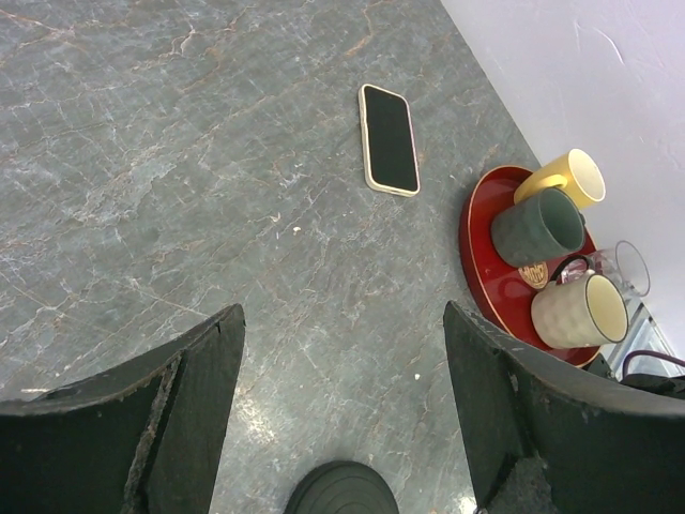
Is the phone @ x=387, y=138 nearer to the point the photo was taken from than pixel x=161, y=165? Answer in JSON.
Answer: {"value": false}
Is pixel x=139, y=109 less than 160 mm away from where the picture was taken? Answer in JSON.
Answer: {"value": false}
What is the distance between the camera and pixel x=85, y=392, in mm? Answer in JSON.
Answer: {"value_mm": 75}
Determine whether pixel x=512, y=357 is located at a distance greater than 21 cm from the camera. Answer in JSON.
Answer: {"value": false}
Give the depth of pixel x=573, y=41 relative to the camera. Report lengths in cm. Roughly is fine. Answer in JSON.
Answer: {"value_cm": 66}
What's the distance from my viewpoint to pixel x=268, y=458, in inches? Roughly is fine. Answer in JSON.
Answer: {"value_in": 14}
